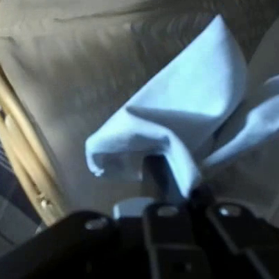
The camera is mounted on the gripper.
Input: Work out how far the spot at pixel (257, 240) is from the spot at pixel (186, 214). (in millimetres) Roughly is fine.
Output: 19 mm.
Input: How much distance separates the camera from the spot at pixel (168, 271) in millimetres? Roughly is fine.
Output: 98 mm.
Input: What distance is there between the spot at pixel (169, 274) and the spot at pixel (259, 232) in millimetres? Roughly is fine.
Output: 33 mm.
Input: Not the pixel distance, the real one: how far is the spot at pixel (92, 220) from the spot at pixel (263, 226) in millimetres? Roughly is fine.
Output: 41 mm.
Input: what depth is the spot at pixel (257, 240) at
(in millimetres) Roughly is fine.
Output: 118 mm.
